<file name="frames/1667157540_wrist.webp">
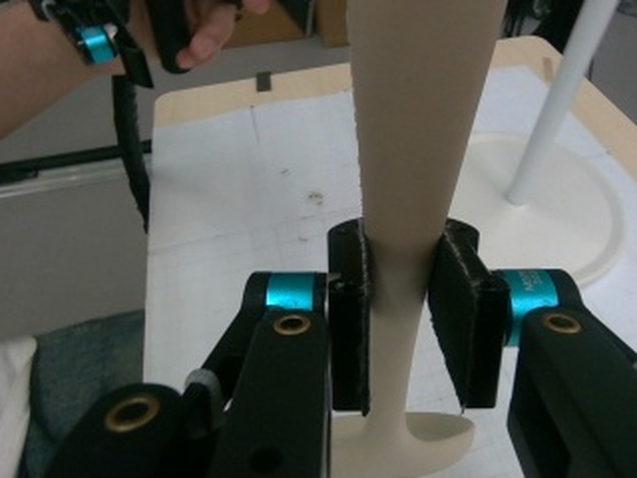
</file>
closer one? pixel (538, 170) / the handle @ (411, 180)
handle @ (411, 180)
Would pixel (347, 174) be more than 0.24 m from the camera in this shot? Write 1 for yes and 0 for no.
1
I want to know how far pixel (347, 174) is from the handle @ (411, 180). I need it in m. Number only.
0.403
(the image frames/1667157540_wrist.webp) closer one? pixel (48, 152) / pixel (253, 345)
pixel (253, 345)
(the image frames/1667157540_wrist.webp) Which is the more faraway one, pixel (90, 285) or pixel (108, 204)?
pixel (108, 204)
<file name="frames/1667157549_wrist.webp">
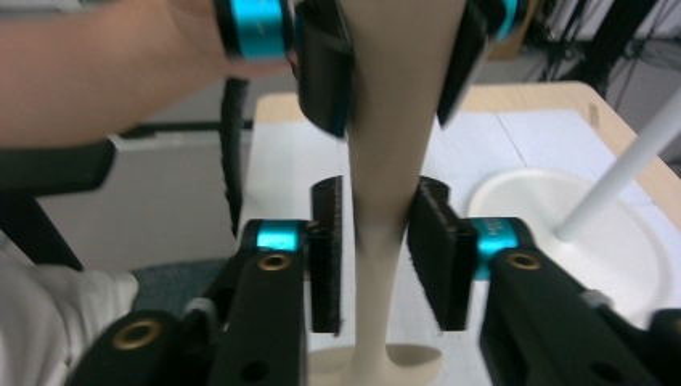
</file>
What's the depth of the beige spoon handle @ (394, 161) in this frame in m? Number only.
0.078
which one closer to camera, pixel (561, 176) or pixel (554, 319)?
pixel (554, 319)
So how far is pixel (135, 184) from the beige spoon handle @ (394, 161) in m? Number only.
1.470
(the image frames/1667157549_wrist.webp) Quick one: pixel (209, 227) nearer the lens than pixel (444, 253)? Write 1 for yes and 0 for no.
0
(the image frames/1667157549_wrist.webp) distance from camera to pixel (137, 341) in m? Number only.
0.050
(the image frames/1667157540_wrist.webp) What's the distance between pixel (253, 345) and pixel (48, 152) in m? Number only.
1.813
